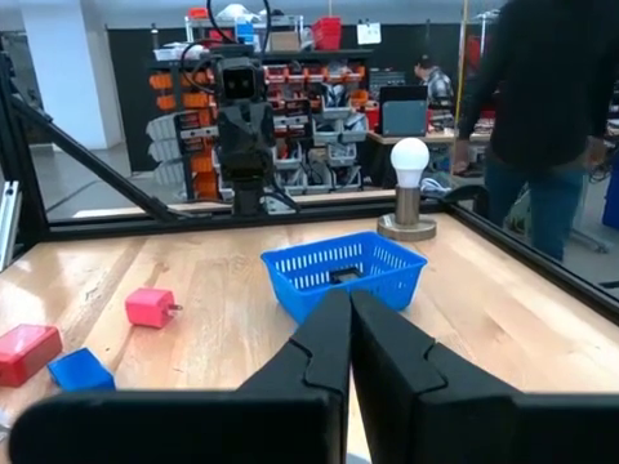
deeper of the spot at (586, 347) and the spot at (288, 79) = spot at (288, 79)
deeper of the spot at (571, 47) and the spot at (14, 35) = spot at (14, 35)
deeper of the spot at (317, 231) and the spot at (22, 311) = spot at (317, 231)
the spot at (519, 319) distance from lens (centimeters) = 43
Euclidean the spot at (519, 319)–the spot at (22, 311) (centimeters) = 55
